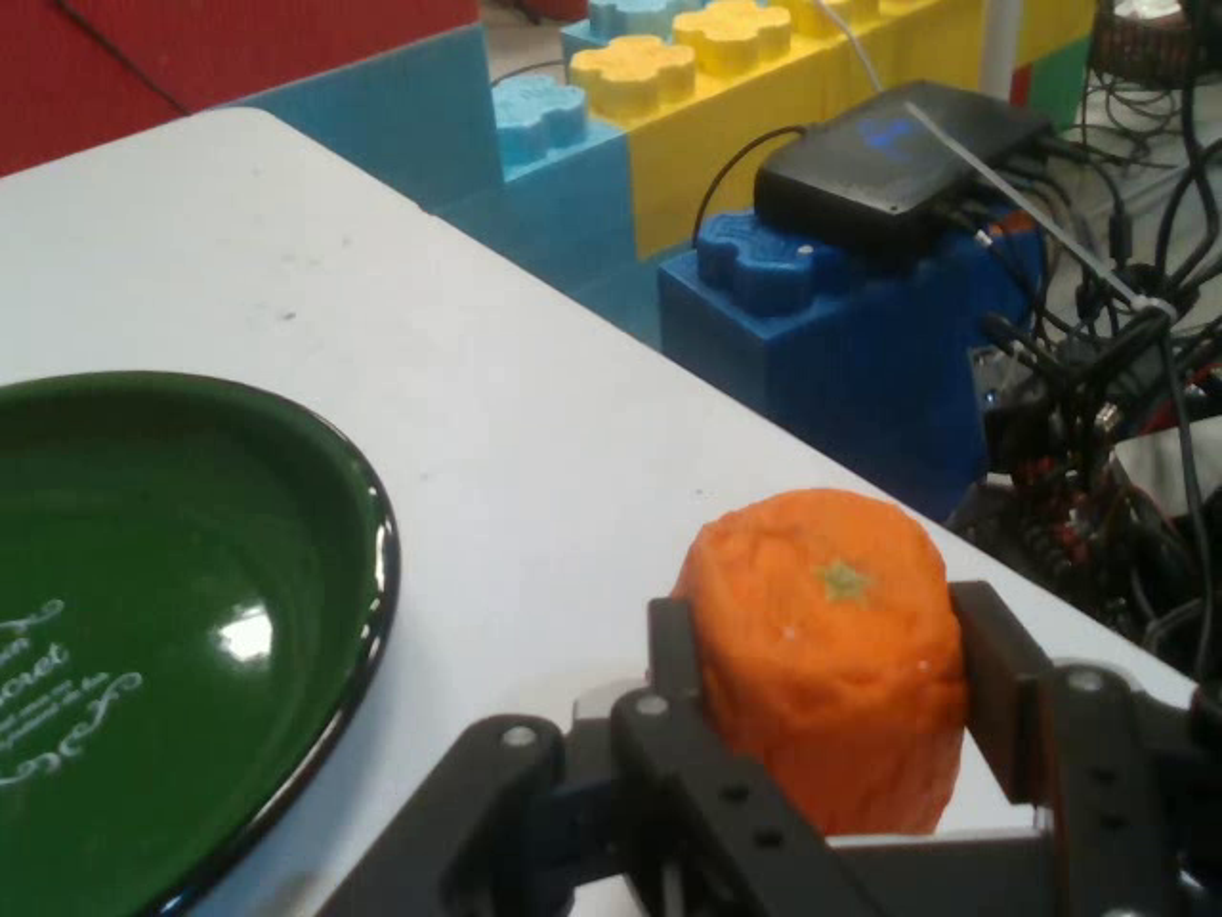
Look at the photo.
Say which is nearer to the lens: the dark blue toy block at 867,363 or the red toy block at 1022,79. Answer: the dark blue toy block
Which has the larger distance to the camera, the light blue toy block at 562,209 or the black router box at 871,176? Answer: the light blue toy block
